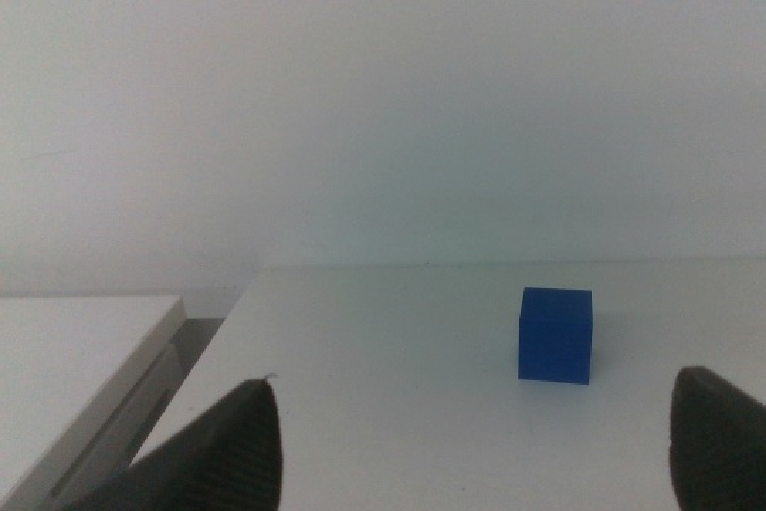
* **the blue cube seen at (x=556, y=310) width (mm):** 49
